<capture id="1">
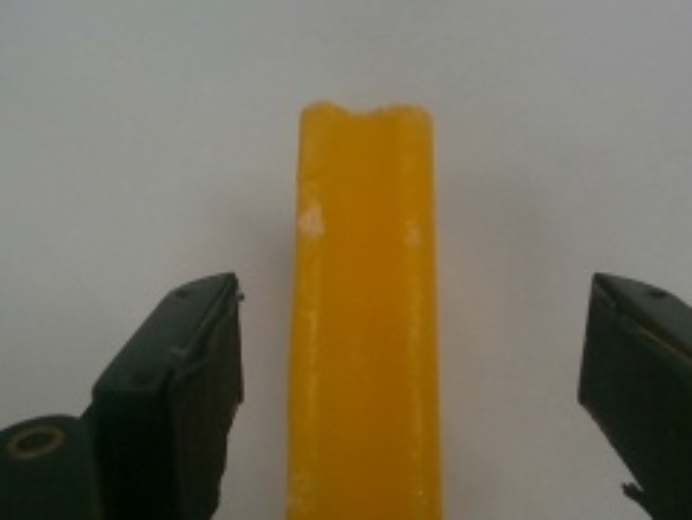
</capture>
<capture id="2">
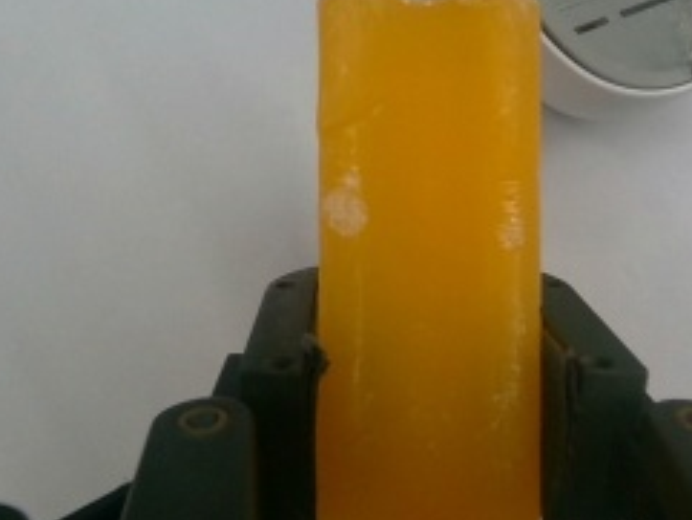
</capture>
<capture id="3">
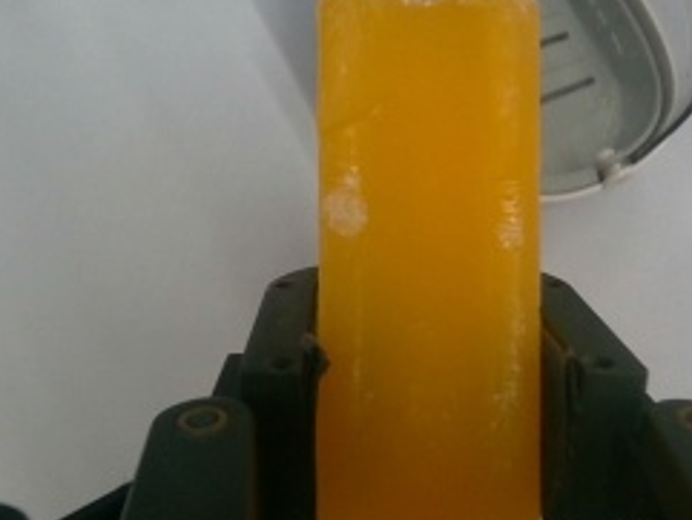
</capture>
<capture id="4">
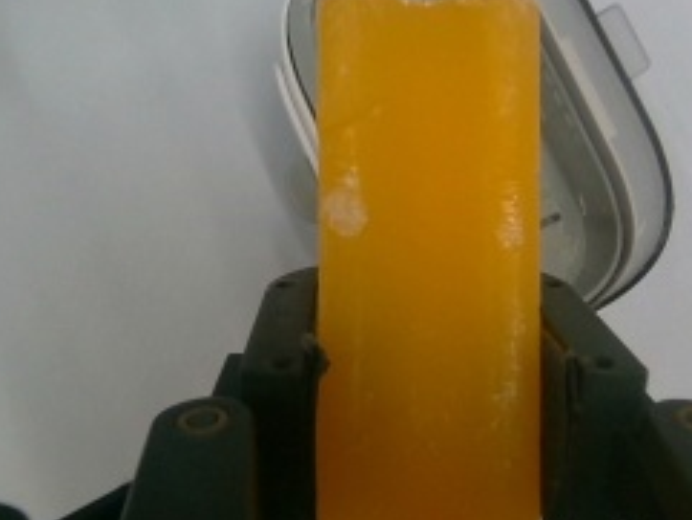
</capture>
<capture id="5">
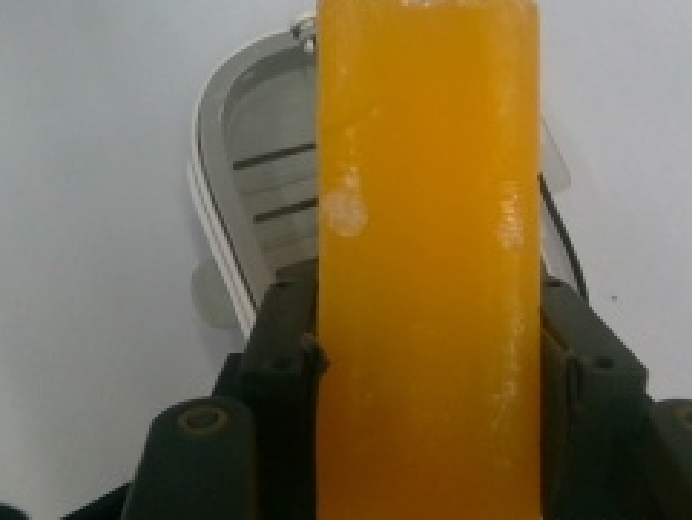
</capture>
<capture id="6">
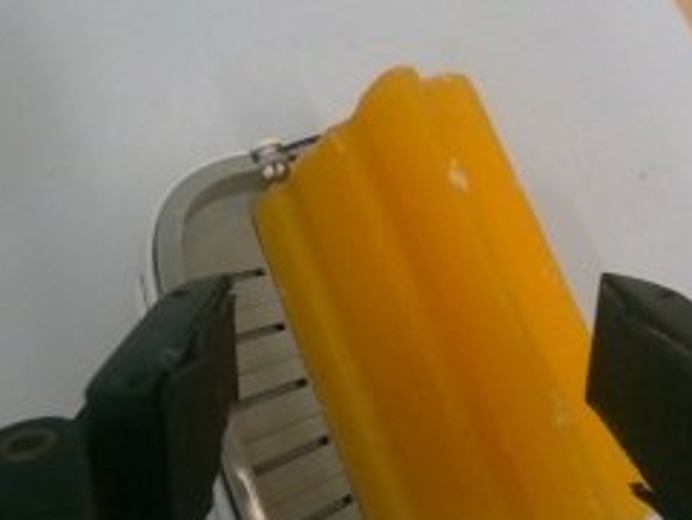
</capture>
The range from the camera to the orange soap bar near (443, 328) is 139mm.
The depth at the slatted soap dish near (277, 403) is 166mm.
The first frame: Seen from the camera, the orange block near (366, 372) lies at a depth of 115mm.
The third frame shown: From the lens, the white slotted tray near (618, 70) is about 187mm away.
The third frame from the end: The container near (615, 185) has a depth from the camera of 183mm.
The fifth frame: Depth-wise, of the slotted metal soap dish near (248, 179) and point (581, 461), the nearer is point (581, 461).
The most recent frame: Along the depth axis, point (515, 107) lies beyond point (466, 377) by 101mm.
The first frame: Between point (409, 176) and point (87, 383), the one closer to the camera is point (409, 176).
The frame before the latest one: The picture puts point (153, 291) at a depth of 212mm.
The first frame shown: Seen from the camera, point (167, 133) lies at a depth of 210mm.
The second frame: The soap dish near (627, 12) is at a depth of 189mm.
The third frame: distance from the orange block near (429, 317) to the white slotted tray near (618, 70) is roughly 145mm
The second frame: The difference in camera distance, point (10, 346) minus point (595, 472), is 131mm.
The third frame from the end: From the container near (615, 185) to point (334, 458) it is 141mm.
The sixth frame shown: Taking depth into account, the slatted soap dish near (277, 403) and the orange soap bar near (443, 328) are 54mm apart.
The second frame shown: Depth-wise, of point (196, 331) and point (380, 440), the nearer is point (380, 440).
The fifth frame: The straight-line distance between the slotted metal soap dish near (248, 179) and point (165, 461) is 120mm.
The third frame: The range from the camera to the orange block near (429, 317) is 78mm.
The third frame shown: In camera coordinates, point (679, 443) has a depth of 64mm.
